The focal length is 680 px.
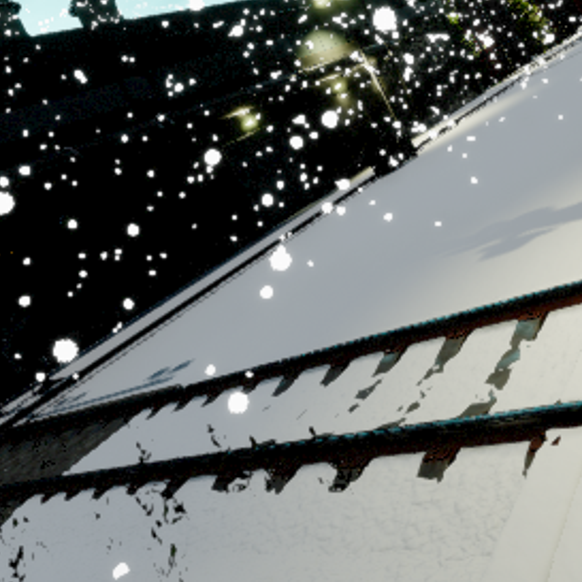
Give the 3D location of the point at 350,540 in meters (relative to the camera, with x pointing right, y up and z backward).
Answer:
(0.43, -1.67, -4.99)

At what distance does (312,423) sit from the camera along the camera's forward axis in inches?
287

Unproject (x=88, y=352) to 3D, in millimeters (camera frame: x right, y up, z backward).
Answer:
(-6317, -1735, -22258)

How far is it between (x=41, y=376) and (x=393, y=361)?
817 cm

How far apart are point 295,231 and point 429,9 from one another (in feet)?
105

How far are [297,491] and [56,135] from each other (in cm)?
2199

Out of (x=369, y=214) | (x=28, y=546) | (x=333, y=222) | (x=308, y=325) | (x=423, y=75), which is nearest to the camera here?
(x=28, y=546)

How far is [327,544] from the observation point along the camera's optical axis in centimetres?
518

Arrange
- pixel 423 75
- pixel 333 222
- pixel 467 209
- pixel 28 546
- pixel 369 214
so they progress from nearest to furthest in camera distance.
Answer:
pixel 28 546 → pixel 467 209 → pixel 369 214 → pixel 333 222 → pixel 423 75

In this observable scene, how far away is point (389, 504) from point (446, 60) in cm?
4982

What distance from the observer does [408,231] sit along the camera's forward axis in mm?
15461

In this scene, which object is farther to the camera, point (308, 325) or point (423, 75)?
point (423, 75)

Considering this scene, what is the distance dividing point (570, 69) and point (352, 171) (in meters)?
13.2

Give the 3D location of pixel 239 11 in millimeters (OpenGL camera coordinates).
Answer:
(-2584, 14445, -33366)

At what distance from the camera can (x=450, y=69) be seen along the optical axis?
4976 cm

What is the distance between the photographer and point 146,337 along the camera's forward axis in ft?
67.1

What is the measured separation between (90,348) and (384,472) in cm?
1904

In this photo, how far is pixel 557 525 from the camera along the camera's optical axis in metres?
3.77

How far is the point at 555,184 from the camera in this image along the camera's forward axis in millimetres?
12362

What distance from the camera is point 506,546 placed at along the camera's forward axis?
3819mm

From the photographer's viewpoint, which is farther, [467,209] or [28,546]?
[467,209]

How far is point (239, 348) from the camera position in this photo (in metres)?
13.1
